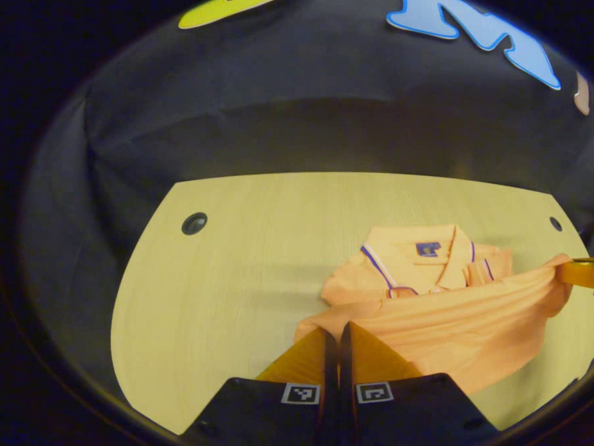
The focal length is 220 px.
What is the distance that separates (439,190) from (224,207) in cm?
45.5

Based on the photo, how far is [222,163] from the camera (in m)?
0.451

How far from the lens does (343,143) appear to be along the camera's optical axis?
37.9 cm

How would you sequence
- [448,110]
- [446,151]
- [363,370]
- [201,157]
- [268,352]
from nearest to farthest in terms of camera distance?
[363,370], [268,352], [448,110], [446,151], [201,157]

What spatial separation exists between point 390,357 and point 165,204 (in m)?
0.536

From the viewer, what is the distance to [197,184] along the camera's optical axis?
18.90 inches

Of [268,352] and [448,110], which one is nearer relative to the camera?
[268,352]

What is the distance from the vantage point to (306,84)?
0.291 meters

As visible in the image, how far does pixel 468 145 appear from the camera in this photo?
311mm

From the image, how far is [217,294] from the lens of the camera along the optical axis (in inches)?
10.91

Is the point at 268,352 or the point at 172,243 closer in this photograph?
the point at 268,352

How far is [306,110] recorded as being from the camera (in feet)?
1.093

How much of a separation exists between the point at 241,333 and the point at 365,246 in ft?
0.740

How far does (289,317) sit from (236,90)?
1.408ft

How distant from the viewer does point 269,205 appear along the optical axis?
39.9 cm

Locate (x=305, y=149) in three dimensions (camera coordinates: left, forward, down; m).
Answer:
(-0.012, 0.402, -0.168)

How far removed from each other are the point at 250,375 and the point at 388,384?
0.207m

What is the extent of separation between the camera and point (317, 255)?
308 mm

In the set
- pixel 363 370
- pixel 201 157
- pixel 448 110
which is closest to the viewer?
pixel 363 370

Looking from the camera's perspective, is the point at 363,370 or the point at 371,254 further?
the point at 371,254

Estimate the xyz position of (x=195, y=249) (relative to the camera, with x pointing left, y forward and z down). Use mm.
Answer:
(182, 341, 50)

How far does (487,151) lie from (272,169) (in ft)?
1.635

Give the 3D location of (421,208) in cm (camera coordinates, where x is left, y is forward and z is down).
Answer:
(-23.7, 35.4, -3.4)
